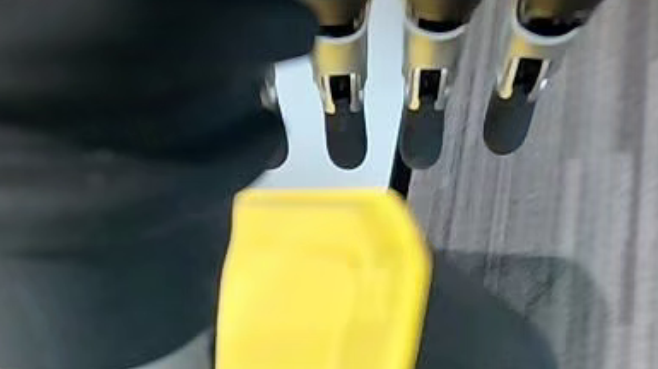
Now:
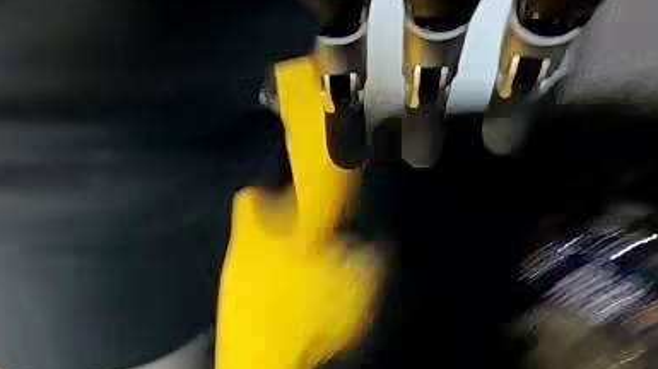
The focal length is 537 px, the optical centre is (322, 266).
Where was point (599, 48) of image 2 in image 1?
[445, 145]
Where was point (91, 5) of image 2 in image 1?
on the gripper
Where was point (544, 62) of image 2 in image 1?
on the gripper
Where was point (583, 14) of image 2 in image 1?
on the gripper
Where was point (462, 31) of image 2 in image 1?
on the gripper
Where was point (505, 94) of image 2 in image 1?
on the gripper
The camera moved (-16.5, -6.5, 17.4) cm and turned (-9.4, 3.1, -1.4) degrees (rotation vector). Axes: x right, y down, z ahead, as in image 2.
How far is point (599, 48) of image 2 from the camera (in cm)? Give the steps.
In image 1: (445, 145)
Lens distortion: small
Corrected for the turn = (445, 145) rotated by (9.4, -3.1, 1.4) degrees = (424, 53)
Shift in x = 424 − 599 = -175 px
Pixels from centre = 424 − 322 = 102 px
Depth = (focal length × move right − pixels from centre × move ahead) / shift = (537 × (-16.5) − 102 × 17.4) / (-175) = (-8860.5 − 1774.8) / (-175) = -10635.3 / (-175) = 60.8 cm
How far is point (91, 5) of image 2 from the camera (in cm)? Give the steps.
In image 1: it moves with the camera, so can't triangulate
Depth ≈ 4.3 cm
